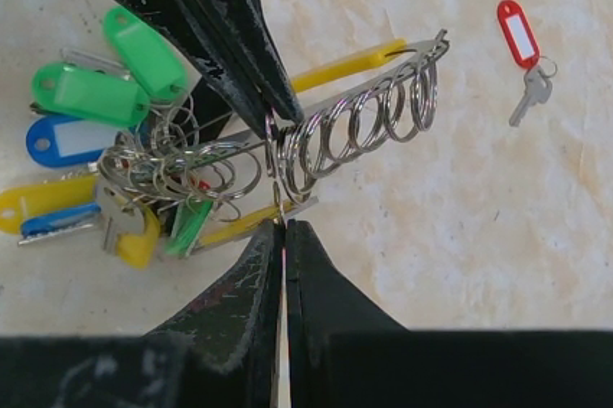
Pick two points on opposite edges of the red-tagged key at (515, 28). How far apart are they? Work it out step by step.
Actual size: about 4.9 cm
Endpoints: (504, 0), (532, 67)
Size in the image = sqrt((532 - 504)^2 + (67 - 0)^2) = 73 px
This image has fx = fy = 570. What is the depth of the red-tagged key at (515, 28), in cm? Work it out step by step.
Depth = focal length * actual size / size in the image = 570 * 4.9 / 73 = 38.3 cm
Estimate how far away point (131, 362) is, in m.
0.033
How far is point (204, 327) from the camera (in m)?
0.078
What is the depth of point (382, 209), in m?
0.311
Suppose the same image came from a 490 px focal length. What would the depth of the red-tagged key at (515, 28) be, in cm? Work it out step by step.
Depth = focal length * actual size / size in the image = 490 * 4.9 / 73 = 32.9 cm
